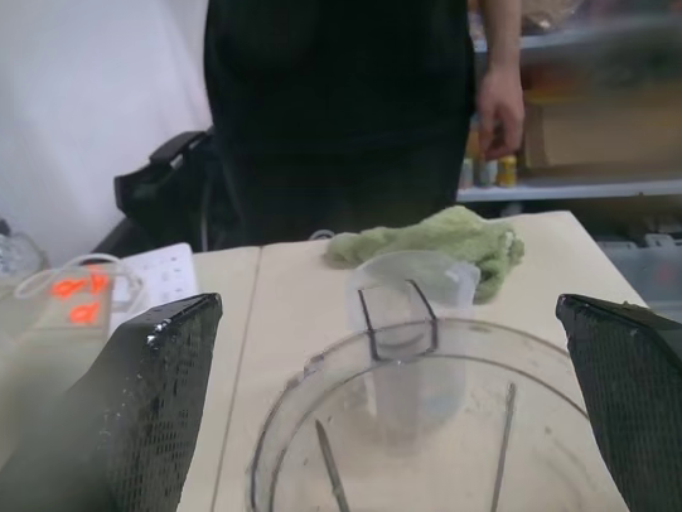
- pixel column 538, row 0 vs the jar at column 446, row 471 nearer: The jar at column 446, row 471
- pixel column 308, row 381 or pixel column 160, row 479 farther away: Pixel column 308, row 381
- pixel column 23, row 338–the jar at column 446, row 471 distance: 0.44 m
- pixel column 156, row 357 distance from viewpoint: 0.07 m
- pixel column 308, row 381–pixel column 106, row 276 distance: 0.44 m
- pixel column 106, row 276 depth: 0.56 m
